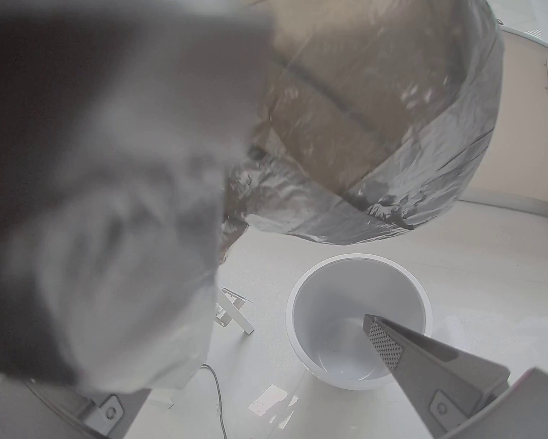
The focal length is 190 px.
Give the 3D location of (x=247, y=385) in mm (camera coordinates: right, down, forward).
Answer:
(-71, 449, 399)

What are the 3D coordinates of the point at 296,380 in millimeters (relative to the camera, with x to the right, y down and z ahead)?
(60, 411, 385)

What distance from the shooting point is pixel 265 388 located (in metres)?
0.386

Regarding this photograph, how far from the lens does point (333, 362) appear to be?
399mm

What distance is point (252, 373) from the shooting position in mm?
424

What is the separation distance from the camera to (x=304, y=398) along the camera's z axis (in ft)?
1.120

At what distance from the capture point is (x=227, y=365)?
17.80 inches

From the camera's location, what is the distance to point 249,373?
42.6cm

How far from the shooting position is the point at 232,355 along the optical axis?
47.6 cm

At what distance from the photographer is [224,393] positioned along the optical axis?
0.388 metres

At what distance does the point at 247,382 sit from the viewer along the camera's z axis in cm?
40.7
